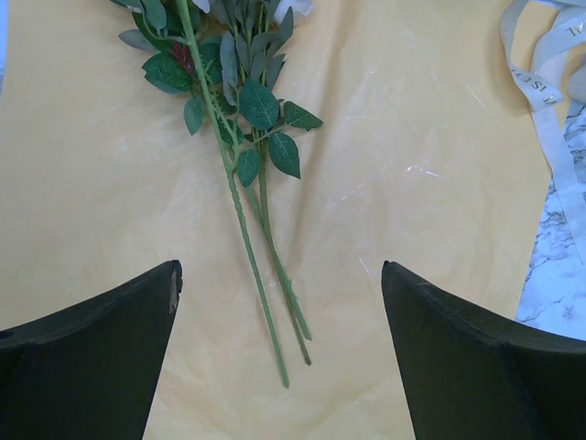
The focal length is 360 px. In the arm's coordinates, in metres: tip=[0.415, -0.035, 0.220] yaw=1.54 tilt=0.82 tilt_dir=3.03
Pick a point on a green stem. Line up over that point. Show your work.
Green stem: pixel (186, 18)
Where the gripper would land: (271, 232)
Gap right in the image ≈ -0.063 m
Gap up in the image ≈ 0.161 m
Image right, in the arm's axes = (cos(yaw), sin(yaw)) = (cos(1.54), sin(1.54)) = (0.031, 1.000)
Image up, in the arm's axes = (-sin(yaw), cos(yaw)) = (-1.000, 0.031)
Move = gap right × image right + gap up × image up = -0.063 × (0.031, 1.000) + 0.161 × (-1.000, 0.031) = (-0.163, -0.058) m
Goal = tip + move = (0.415, -0.035) + (-0.163, -0.058) = (0.252, -0.093) m
Distance to move = √((-0.163)² + (-0.058)²) = 0.173 m
Lined up before the move (within 0.02 m)? 0.173 ≥ 0.02, so no
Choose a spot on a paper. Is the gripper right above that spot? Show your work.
Paper: pixel (426, 173)
Where the gripper would land: (271, 232)
Gap right in the image ≈ 0.152 m
Gap up in the image ≈ 0.057 m
Image right, in the arm's axes = (cos(yaw), sin(yaw)) = (cos(1.54), sin(1.54)) = (0.031, 1.000)
Image up, in the arm's axes = (-sin(yaw), cos(yaw)) = (-1.000, 0.031)
Move = gap right × image right + gap up × image up = 0.152 × (0.031, 1.000) + 0.057 × (-1.000, 0.031) = (-0.052, 0.154) m
Goal = tip + move = (0.415, -0.035) + (-0.052, 0.154) = (0.363, 0.119) m
Distance to move = √((-0.052)² + 0.154²) = 0.163 m
Lined up (within 0.02 m)? 0.163 ≥ 0.02, so no
